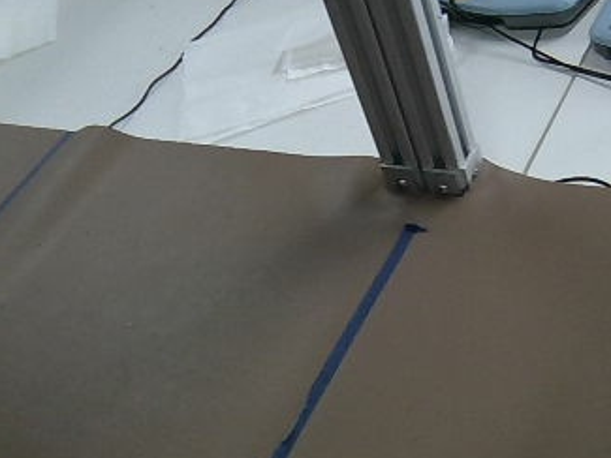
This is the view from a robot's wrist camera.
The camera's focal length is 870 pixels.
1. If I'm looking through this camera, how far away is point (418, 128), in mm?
About 576 mm
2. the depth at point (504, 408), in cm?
About 47.3 cm
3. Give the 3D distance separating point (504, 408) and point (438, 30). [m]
About 0.229 m
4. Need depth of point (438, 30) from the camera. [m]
About 0.530 m
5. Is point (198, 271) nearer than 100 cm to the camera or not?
Yes
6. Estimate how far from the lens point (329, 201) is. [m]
About 0.654 m
